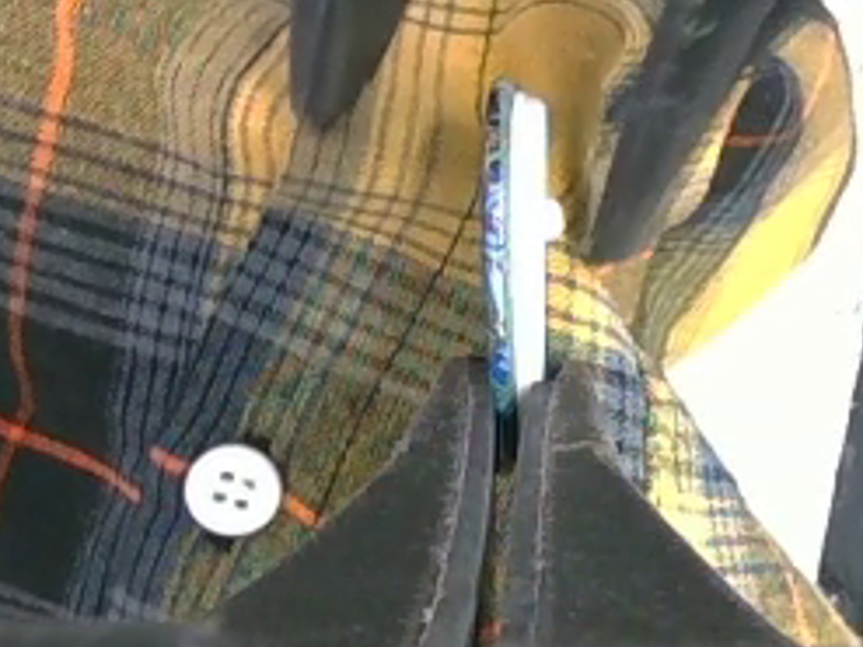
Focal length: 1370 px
Would the white button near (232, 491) be too wide to fit between fingers spread 0.027 m apart? Write 1 for yes and 0 for no.

0

Does the white button have to shift right or left so it's in the horizontal middle of the photo?

right

